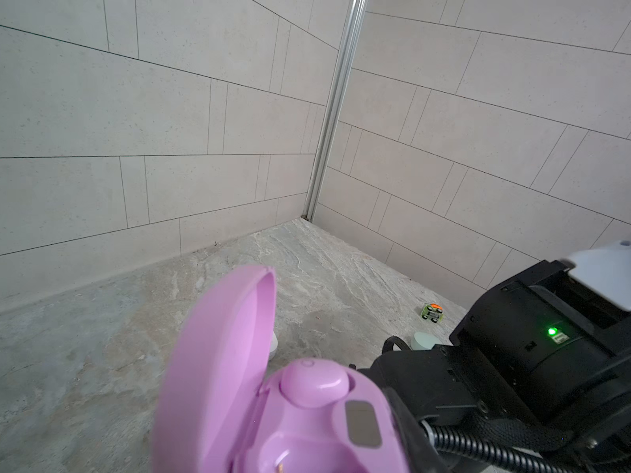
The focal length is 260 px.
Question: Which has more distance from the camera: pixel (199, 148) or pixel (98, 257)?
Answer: pixel (199, 148)

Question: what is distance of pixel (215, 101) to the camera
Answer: 0.543 meters

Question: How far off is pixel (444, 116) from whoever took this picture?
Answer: 0.668 meters

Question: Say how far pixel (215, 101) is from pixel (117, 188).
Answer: 0.237 meters

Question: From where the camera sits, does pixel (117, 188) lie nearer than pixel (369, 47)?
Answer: yes

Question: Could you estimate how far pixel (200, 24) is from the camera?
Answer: 0.465 meters

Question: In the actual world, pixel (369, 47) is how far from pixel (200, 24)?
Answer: 0.462 meters

